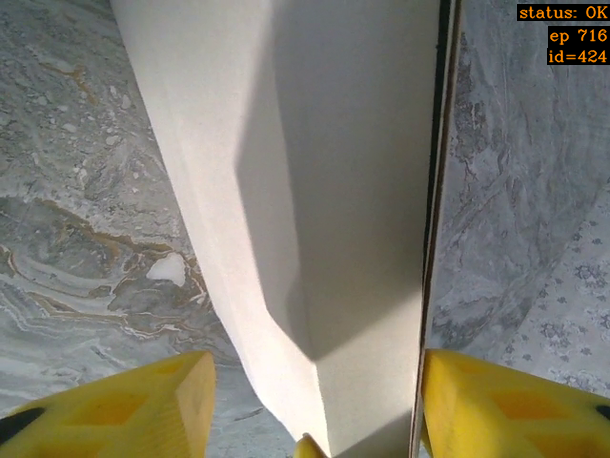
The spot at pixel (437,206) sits 7.8 cm from the camera.
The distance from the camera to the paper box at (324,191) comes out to 7.4 cm.
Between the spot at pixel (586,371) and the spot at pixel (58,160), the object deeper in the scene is the spot at pixel (586,371).
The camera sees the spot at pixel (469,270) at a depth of 40.9 cm.
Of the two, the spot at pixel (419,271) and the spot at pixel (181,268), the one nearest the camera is the spot at pixel (419,271).
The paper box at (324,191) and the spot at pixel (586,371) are 71.7 cm apart.
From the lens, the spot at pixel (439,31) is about 6.3 cm away.
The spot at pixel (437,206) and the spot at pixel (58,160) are 15.0 cm apart.
